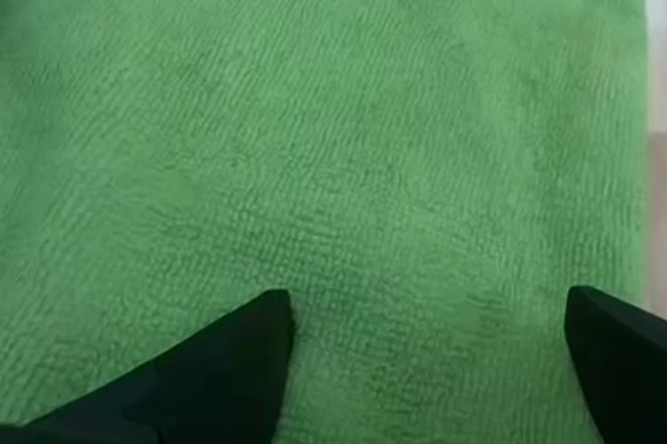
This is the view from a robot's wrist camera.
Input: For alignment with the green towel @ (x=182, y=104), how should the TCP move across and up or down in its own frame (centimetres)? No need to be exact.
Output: left by 5 cm, up by 4 cm
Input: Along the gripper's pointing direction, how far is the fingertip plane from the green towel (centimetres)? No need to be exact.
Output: ~3 cm
